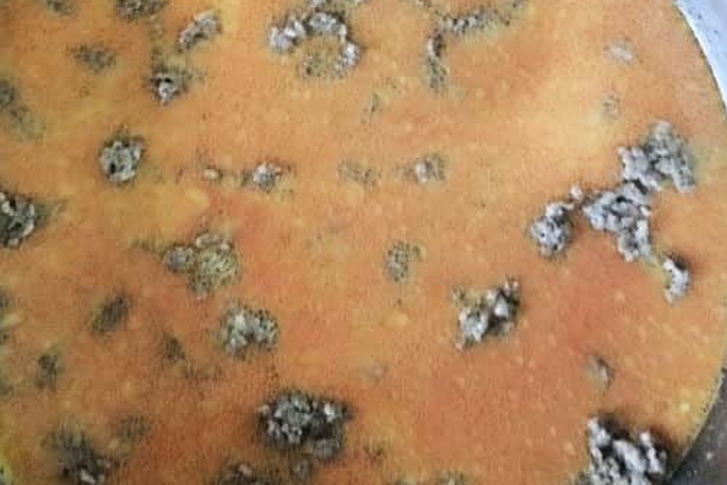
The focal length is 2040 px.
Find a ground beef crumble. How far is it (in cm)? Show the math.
Pixel: (304, 423)
Endpoints: (257, 416), (342, 430)
Size in pixels = √((342 - 257)² + (430 - 416)²) = 86 px
Actual size ≈ 3.1 cm
Distance from the camera = focal length · actual size / size in pixels = 2040 · 3.1 / 86 = 73.5 cm
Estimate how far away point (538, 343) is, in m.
0.747
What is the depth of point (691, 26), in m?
0.764
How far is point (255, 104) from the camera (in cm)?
75.3
